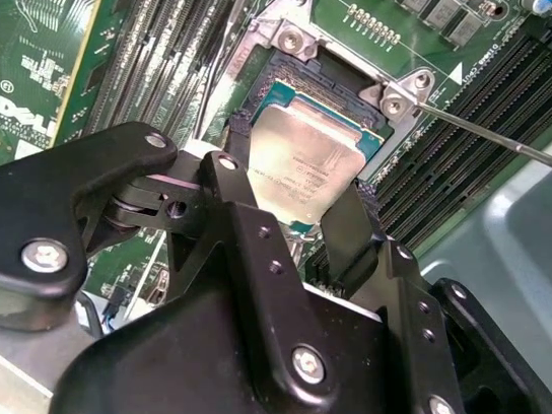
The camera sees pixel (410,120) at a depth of 0.160 m.
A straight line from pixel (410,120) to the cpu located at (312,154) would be 0.046 m long.
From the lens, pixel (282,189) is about 0.153 m away.
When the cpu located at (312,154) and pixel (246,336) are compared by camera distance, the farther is the cpu located at (312,154).
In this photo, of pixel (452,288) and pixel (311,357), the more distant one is pixel (452,288).
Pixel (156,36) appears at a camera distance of 0.141 m.
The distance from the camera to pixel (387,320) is 0.092 m.
